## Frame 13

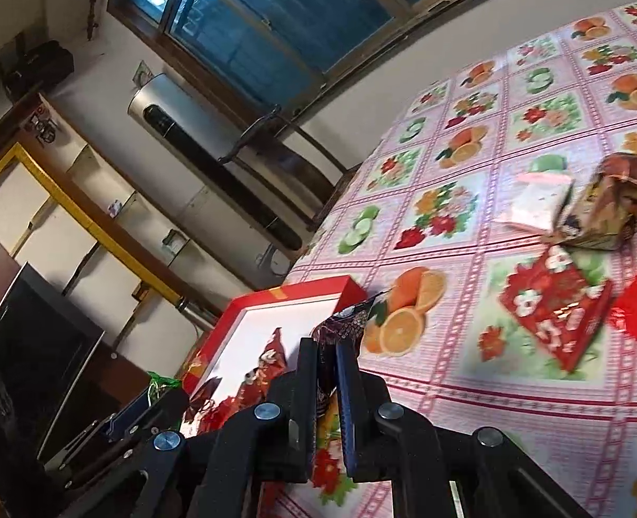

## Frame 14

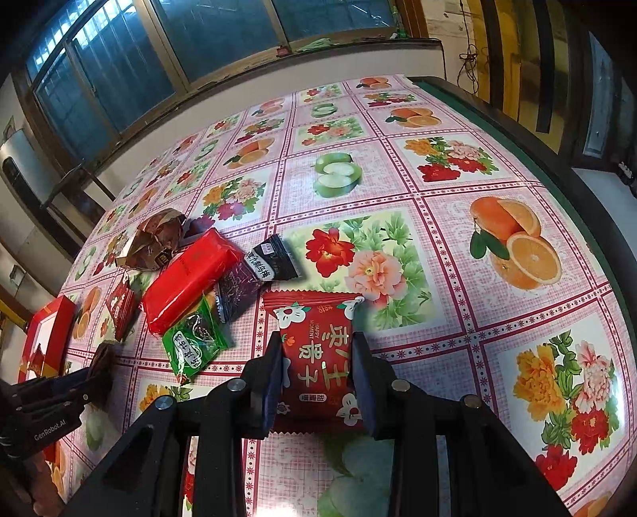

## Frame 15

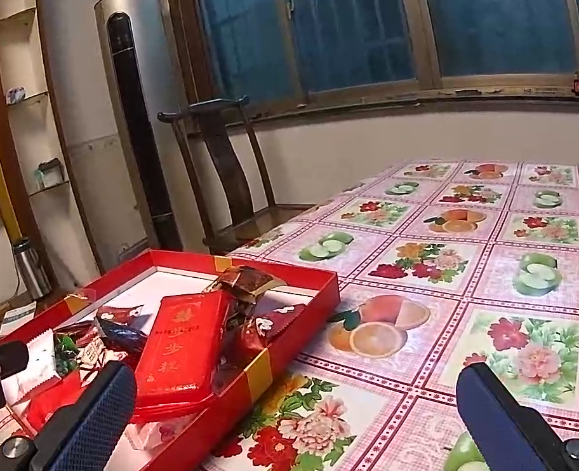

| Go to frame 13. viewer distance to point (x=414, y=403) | 18.2 cm. |
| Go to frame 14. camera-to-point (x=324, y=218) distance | 19.6 cm. |
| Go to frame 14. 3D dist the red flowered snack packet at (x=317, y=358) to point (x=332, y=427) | 3.4 cm. |
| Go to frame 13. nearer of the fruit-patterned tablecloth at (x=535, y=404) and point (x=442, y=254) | The fruit-patterned tablecloth at (x=535, y=404). |
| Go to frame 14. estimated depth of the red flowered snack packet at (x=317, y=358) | 10.2 cm. |
